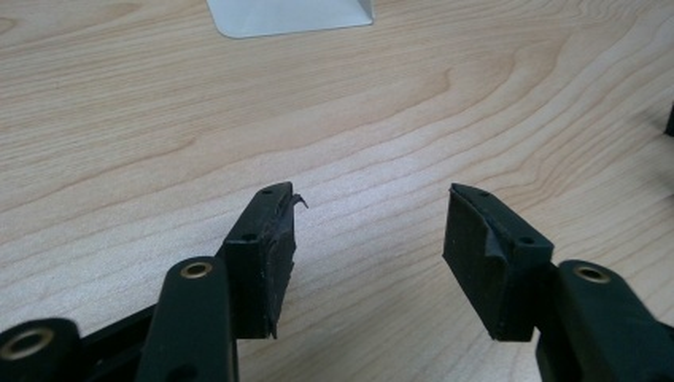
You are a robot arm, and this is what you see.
1. Given the surface at (407,239) and the surface at (264,336), return the one farther from the camera. Use a full sentence.
Looking at the surface at (407,239) and the surface at (264,336), the one further back is the surface at (407,239).
2. Can you estimate how far the surface at (24,169) is from the surface at (407,239) in centimetres? Use a full sentence.
The estimated distance from the surface at (24,169) to the surface at (407,239) is 13.7 centimetres.
3. Tell me the distance from the viewpoint to the surface at (118,253). Give it in centimetres. Use a full sentence.
From the viewpoint of this photo, the surface at (118,253) is 10.9 centimetres away.
4. Out of the surface at (525,360) and the surface at (581,201), which one is the farther away? Use a full sentence.
Of the surface at (525,360) and the surface at (581,201), the one with the larger depth is the surface at (581,201).
5. How far from the camera would you say the surface at (24,169) is in centimetres? Use a full sentence.
The camera sees the surface at (24,169) at a depth of 11.8 centimetres.
6. Tell me the distance from the camera to the surface at (561,212). Give it in centimetres. Use a full sentence.
Along the camera's viewing axis, the surface at (561,212) is 14.7 centimetres out.
